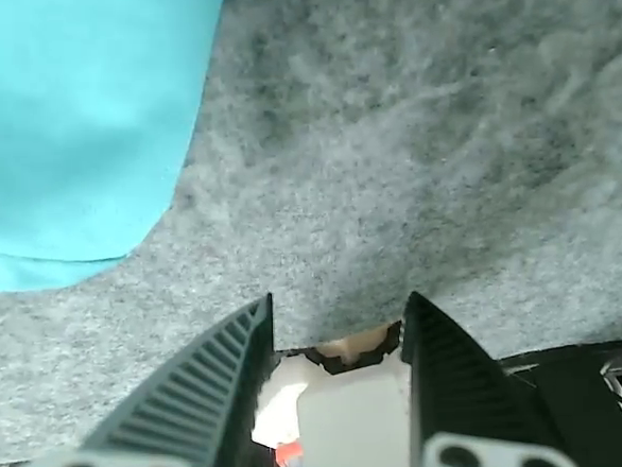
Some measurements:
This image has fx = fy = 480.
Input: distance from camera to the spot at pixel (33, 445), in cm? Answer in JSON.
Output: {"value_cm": 24.4}
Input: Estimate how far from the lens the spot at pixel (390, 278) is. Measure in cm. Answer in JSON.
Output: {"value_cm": 18.1}
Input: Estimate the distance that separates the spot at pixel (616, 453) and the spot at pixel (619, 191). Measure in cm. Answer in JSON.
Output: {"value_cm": 13.9}
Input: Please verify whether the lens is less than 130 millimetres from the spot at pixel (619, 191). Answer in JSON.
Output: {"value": false}
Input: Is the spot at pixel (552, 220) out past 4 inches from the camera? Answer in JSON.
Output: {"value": true}
